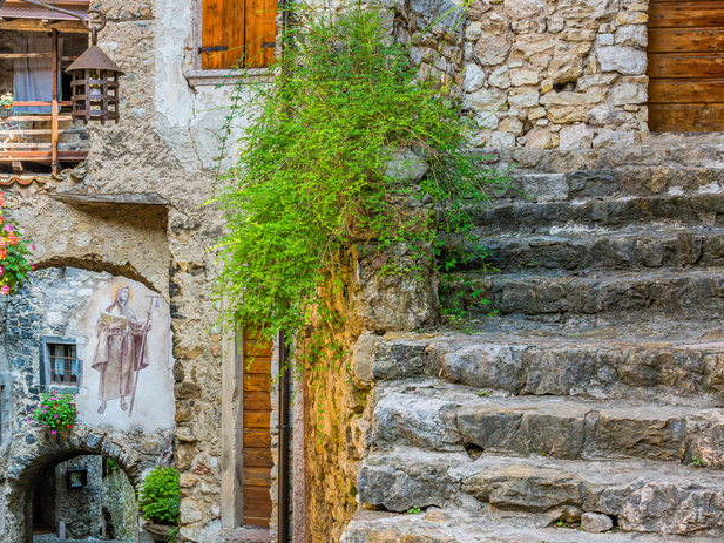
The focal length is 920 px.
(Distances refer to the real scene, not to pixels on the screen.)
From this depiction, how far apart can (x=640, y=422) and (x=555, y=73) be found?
3.58 metres

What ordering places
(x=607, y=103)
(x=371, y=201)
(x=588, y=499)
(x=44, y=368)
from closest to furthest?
1. (x=588, y=499)
2. (x=371, y=201)
3. (x=607, y=103)
4. (x=44, y=368)

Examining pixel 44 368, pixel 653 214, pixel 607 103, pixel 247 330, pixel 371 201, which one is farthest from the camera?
pixel 44 368

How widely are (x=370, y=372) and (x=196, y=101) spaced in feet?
16.7

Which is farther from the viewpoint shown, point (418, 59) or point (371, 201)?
point (418, 59)

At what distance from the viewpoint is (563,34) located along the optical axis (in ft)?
18.9

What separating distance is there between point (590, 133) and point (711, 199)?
179cm

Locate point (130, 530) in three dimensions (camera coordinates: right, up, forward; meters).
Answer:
(-4.39, -4.93, 17.27)

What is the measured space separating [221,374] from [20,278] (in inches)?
80.0

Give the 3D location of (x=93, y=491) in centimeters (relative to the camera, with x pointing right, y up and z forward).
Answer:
(-518, -425, 1747)

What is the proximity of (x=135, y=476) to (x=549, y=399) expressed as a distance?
11.7 meters

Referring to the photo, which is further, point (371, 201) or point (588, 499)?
point (371, 201)

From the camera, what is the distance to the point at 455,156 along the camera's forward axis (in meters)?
3.61

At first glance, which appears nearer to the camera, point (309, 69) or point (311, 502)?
point (309, 69)

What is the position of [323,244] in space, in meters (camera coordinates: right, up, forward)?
(-0.14, 0.10, 3.40)

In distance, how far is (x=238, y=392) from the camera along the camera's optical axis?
783 centimetres

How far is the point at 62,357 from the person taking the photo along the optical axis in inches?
552

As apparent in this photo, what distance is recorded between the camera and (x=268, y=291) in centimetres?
377

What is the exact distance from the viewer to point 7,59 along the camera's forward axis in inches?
560

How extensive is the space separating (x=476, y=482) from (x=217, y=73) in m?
5.72

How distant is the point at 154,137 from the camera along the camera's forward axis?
7.72 m

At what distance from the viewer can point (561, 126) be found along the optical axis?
579 cm

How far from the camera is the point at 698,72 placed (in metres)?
5.81
